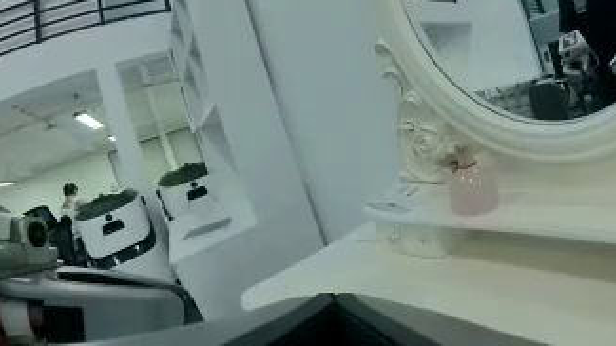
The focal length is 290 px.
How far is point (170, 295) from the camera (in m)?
0.127
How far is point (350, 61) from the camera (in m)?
0.716
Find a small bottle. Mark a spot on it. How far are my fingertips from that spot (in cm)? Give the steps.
Where the fingertips would meet: pixel (328, 294), depth ≈ 10.7 cm
Small bottle: pixel (470, 181), depth ≈ 41.2 cm
Ahead = object depth − fingertip depth = 41.2 − 10.7 = 30.5 cm
Right of the fingertips ≈ 19.3 cm
Down from the fingertips ≈ -2.0 cm
Straight-line distance = √(ahead² + right² + down²) = √(30.5² + 19.3² + (-2.0)²) = 36.1 cm
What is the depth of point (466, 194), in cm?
41.4
